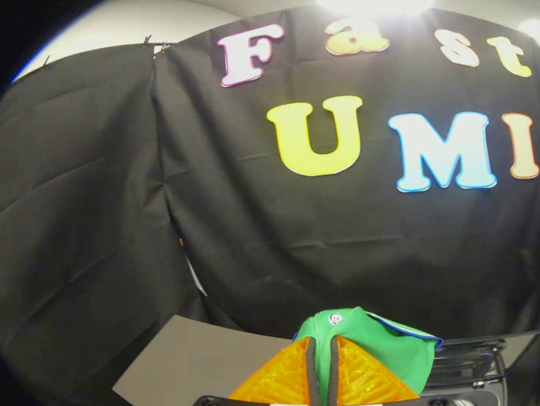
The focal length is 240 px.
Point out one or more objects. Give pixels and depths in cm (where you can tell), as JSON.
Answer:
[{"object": "green garment", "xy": [385, 347]}, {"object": "dark washing machine", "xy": [480, 380]}, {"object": "grey flat board", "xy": [188, 369], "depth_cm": 33.3}]

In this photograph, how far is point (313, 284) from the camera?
0.88 m

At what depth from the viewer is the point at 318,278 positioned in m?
0.87

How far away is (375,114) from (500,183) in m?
0.52

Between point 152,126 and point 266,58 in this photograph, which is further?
point 152,126

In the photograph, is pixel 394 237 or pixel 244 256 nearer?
pixel 394 237

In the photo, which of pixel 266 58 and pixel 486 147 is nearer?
pixel 486 147

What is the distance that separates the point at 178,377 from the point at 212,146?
78.5cm

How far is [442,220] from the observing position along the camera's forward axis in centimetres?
66.2

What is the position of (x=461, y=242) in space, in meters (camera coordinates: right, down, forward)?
(0.657, 0.141, 0.645)

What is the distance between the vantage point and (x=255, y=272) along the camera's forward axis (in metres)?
0.94

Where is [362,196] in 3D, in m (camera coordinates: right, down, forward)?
(0.299, -0.030, 0.759)

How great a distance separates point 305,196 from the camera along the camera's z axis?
0.82 m

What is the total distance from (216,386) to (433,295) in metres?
0.85

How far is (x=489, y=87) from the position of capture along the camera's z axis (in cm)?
48.8

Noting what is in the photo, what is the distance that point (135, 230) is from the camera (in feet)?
2.62

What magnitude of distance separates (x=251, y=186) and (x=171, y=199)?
1.106 ft

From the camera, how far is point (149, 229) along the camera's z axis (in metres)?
0.84
